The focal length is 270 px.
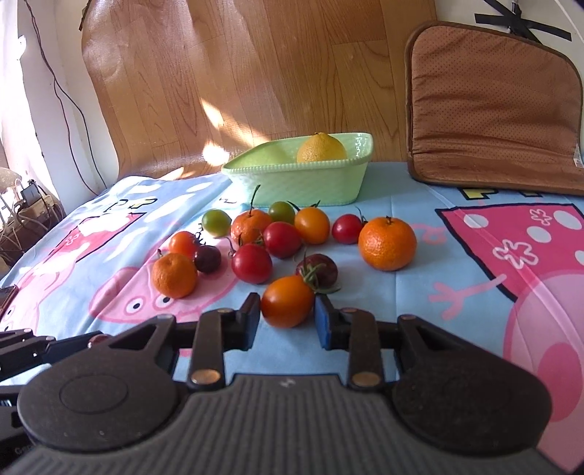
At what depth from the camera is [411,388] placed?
0.160ft

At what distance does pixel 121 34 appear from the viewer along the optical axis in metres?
0.405

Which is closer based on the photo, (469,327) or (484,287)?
(469,327)

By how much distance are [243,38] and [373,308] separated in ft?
1.506

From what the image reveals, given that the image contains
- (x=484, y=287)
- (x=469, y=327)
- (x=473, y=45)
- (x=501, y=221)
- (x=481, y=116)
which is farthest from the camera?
(x=481, y=116)

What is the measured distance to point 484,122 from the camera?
331 millimetres

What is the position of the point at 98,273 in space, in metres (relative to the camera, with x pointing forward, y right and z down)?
(0.262, -0.218, 0.045)

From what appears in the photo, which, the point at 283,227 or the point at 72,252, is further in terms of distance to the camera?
the point at 72,252

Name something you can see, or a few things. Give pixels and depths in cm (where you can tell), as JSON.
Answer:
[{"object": "wood-pattern sheet", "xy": [237, 73], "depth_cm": 42.2}, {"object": "power strip", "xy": [36, 207]}, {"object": "pale green bowl", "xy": [302, 182], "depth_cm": 27.8}, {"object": "yellow lemon", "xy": [321, 147], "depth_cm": 32.8}, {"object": "orange tomato", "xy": [287, 306], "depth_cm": 13.5}, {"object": "brown cushion", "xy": [492, 109], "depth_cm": 31.3}]

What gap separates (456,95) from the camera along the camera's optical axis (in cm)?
32.6

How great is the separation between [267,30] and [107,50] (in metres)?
0.417

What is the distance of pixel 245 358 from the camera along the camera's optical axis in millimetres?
148

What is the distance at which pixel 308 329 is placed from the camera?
0.155m

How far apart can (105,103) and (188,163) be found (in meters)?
0.313

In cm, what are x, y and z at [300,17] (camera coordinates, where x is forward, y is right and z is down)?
(32.9, 2.4, -34.3)

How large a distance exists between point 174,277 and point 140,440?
0.172m

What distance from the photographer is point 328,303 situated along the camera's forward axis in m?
0.112

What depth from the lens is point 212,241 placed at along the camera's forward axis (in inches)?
10.77
